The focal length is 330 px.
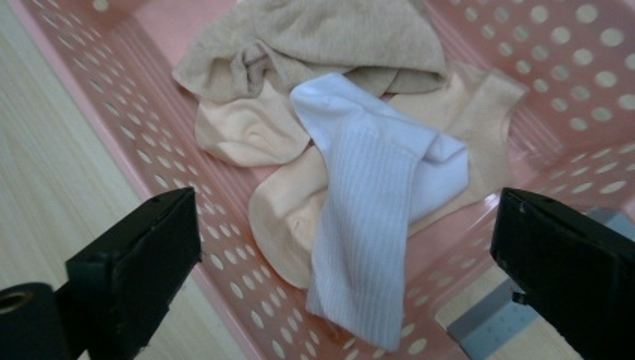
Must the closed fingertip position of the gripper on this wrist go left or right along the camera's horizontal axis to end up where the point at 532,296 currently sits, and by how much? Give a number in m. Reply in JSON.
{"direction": "right", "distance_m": 0.043}

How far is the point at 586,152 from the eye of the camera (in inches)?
7.11

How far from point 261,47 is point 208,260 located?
13.3cm

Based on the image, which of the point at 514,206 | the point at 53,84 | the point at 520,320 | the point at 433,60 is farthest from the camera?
the point at 53,84

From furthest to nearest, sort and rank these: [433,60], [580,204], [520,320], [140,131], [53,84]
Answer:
[53,84], [433,60], [140,131], [580,204], [520,320]

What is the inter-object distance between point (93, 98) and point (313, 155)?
119mm

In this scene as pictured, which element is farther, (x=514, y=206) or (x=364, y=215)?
(x=364, y=215)

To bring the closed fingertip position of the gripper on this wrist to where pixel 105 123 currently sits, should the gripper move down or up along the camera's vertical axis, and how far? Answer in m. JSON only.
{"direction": "up", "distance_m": 0.033}

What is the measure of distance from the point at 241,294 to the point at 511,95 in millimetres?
179

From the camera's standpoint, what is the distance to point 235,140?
0.211 metres

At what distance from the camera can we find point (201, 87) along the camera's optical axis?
21.3 cm

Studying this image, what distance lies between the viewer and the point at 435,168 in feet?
0.639

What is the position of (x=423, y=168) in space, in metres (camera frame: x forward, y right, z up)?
(0.193, 0.064, 0.007)

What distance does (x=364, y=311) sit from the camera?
146 millimetres

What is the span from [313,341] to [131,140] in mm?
136

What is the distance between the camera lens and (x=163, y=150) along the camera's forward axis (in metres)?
0.177

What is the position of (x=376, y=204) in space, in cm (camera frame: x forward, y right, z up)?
(16.0, 3.0, -1.2)

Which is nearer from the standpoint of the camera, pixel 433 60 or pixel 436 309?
pixel 436 309

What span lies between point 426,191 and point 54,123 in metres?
0.260

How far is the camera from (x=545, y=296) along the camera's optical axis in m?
0.074

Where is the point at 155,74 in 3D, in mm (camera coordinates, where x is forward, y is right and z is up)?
(228, -114, 75)

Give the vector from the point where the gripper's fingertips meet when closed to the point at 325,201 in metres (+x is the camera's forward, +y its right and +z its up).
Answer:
(0.076, -0.003, -0.004)

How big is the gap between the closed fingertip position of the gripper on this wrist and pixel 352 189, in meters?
0.055

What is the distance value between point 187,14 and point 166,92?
0.060 meters

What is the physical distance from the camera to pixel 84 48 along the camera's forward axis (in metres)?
0.178

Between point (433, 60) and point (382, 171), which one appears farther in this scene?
point (433, 60)

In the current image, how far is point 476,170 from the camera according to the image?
19.6 centimetres
